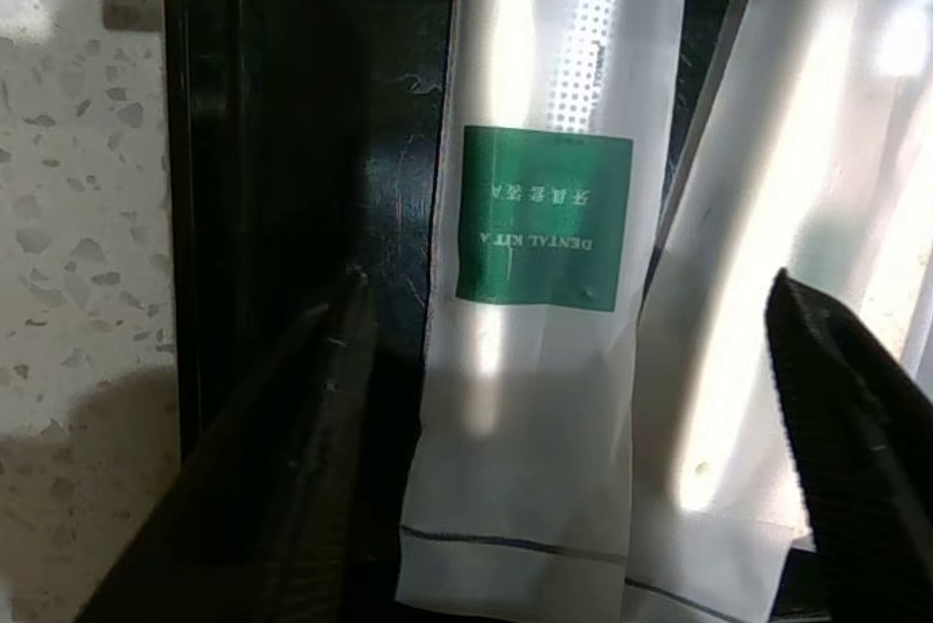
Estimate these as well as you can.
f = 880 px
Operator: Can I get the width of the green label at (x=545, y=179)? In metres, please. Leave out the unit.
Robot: 0.027
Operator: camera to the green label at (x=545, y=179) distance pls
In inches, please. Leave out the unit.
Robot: 5.5
